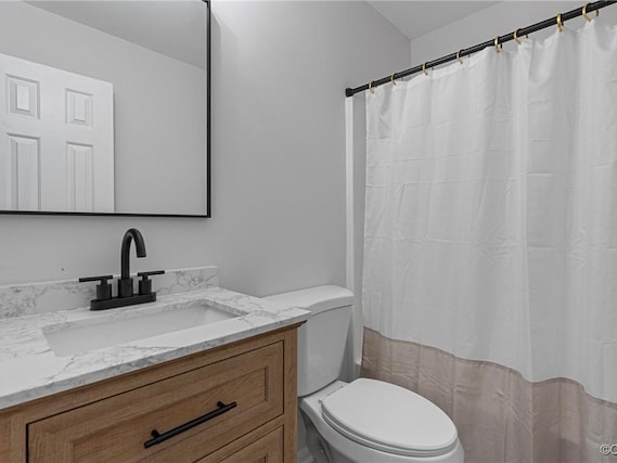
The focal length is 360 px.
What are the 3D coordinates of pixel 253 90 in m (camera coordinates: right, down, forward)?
(-0.23, -0.59, 1.50)

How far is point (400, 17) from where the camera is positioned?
7.03 ft

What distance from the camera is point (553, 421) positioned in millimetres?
1342

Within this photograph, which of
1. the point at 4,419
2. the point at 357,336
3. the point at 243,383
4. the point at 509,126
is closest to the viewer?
the point at 4,419

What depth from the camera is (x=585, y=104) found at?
124 centimetres

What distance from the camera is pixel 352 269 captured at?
196cm

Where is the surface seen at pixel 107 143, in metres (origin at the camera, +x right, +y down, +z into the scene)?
(-0.62, -0.27, 1.13)

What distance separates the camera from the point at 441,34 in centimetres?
220

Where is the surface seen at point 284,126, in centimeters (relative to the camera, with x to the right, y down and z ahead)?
(-11, -48, 162)

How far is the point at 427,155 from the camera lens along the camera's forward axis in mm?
1651

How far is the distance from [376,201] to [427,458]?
1.15 meters

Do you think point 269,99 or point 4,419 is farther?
point 269,99

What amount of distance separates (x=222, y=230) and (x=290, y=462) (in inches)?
32.0

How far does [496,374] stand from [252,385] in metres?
1.10

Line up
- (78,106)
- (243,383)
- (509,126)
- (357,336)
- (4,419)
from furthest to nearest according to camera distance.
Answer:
(357,336) > (509,126) > (78,106) > (243,383) > (4,419)

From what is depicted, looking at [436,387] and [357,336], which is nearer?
[436,387]

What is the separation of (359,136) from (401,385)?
4.34 ft

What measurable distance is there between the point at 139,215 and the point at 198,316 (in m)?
0.38

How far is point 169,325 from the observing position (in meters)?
1.12

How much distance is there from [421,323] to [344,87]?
129 centimetres

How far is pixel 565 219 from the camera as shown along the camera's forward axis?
4.25 ft

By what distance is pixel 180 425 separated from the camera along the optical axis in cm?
77

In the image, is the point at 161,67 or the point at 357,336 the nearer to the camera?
the point at 161,67
